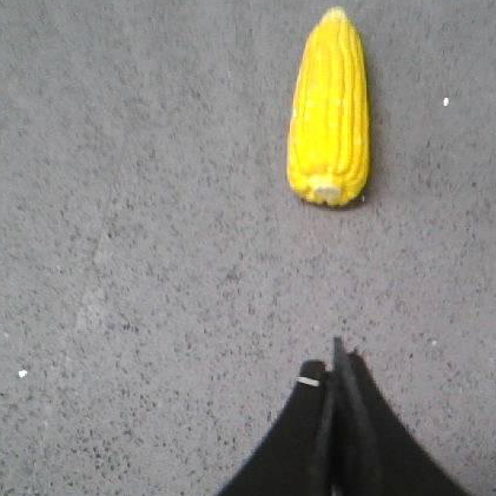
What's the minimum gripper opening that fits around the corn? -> ~4.8 centimeters.
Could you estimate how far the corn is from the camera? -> ~34.5 centimeters.
